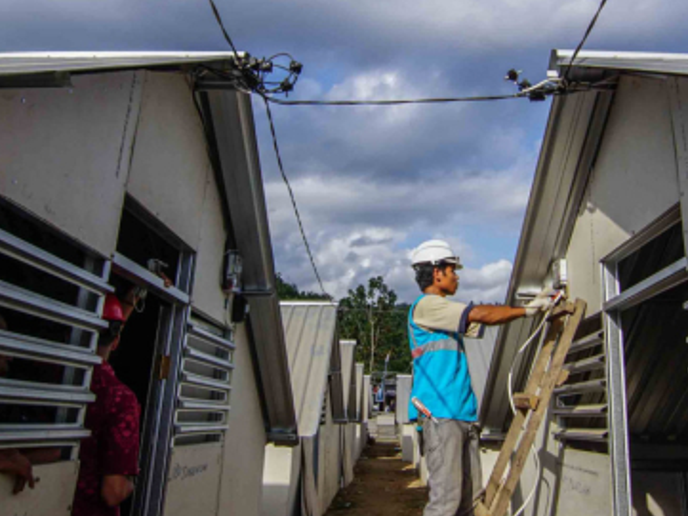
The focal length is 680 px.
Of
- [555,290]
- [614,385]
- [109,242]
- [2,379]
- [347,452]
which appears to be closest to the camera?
[2,379]

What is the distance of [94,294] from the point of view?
10.6ft

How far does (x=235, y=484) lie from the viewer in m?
5.54

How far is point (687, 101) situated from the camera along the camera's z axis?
3124mm

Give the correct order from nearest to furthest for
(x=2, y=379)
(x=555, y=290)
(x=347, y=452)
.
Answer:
1. (x=2, y=379)
2. (x=555, y=290)
3. (x=347, y=452)

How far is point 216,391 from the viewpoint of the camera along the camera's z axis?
5.19m

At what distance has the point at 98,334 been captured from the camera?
3246 millimetres

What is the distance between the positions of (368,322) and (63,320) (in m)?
45.6

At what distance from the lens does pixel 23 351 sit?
2.65 m

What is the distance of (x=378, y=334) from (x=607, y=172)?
4495cm

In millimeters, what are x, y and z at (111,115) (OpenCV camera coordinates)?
(-1093, -679, 3311)

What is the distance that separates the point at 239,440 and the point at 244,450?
0.21 m

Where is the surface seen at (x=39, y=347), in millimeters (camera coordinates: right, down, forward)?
(-1182, 349, 2763)

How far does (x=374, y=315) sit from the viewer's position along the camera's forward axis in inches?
1915

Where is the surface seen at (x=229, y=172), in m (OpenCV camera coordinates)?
(-0.79, -0.60, 4.85)

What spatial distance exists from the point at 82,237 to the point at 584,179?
327 centimetres

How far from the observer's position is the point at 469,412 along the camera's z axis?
412 centimetres

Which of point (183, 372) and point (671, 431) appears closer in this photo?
point (183, 372)

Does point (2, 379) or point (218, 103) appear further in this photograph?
point (218, 103)

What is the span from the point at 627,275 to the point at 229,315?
296 cm

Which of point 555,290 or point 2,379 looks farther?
point 555,290

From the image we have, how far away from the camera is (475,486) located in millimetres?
4250

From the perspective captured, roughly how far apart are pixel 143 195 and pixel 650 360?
3651 millimetres
